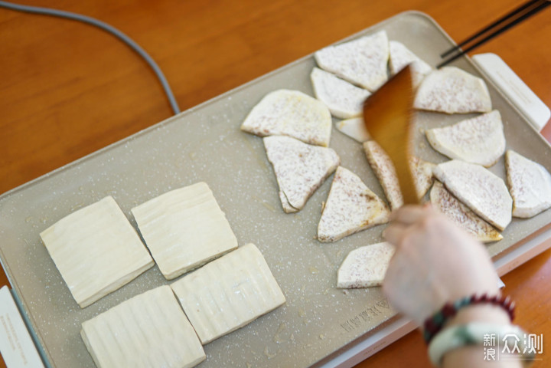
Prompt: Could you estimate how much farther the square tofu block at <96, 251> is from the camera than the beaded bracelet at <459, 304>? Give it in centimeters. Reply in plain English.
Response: My estimate is 22.3 centimeters.

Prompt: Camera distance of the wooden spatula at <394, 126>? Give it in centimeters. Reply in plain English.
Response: 63.5 centimeters.

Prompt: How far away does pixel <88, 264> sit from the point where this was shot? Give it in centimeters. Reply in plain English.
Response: Pixel <88, 264> sits about 68.3 centimeters away.

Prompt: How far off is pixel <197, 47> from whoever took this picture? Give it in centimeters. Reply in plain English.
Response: Around 90.9 centimeters.

